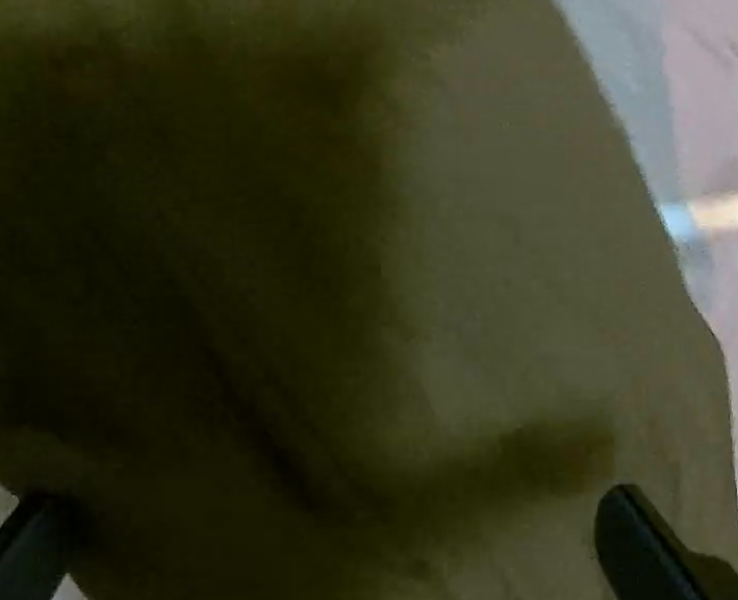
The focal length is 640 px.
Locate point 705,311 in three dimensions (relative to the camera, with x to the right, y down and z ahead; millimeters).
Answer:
(151, 5, 258)

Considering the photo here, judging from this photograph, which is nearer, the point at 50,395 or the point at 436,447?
the point at 50,395

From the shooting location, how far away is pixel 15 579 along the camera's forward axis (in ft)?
0.276

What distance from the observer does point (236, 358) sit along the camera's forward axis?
0.128 metres

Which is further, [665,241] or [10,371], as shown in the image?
[665,241]

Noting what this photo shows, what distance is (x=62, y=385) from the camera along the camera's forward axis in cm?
11.1

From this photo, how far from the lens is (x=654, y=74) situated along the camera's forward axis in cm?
23.0

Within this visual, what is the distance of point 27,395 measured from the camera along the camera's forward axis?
108 mm

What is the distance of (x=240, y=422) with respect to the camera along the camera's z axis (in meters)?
0.129

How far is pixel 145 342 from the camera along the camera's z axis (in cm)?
11.9

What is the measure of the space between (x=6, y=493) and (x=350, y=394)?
0.077 m

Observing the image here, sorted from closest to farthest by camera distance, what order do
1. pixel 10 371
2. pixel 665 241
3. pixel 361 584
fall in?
pixel 10 371 → pixel 361 584 → pixel 665 241

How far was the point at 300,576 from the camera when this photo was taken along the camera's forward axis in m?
0.135

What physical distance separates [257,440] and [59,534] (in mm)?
46

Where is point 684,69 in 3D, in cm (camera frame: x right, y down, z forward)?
(14.0, -10.2, 24.5)

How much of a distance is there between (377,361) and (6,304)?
0.080 meters
